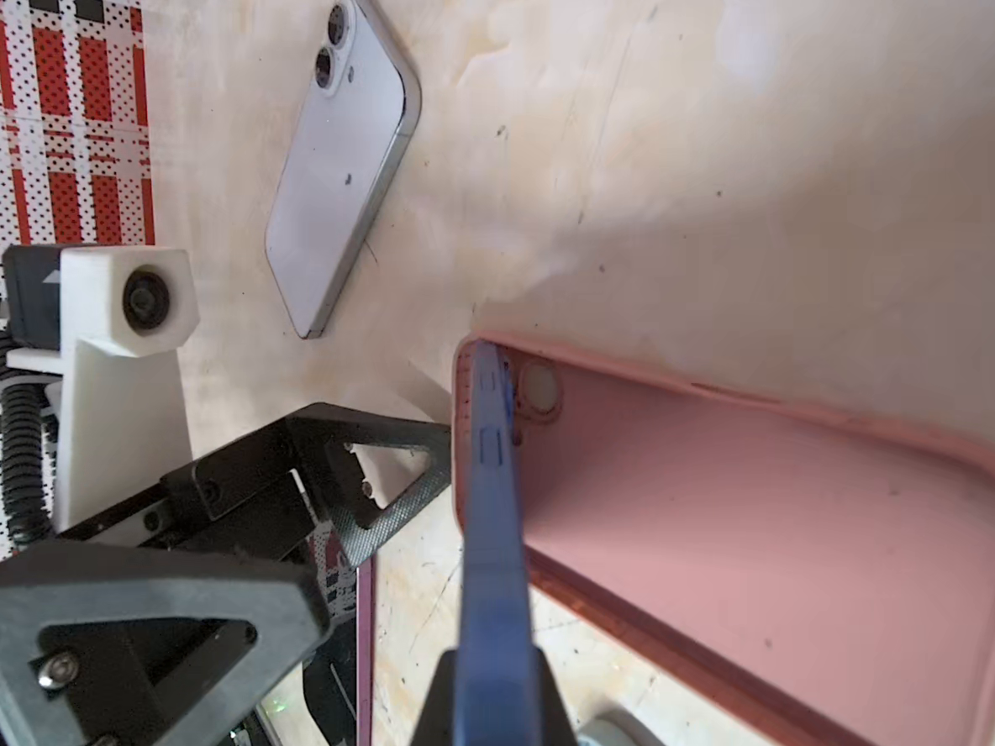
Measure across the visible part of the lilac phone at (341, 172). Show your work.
Real size ≈ 14.9 cm
Endpoints: (294, 329), (387, 21)
Size in the image = sqrt((387 - 294)^2 + (329 - 21)^2) = 322 px
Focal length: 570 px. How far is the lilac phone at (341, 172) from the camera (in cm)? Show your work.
Depth = focal length * real size / size in the image = 570 * 14.9 / 322 = 26.4 cm
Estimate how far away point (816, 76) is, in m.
0.12
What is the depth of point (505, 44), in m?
0.18
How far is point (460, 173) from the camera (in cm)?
20.1
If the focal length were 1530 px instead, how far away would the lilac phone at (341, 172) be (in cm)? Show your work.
Depth = focal length * real size / size in the image = 1530 * 14.9 / 322 = 70.8 cm
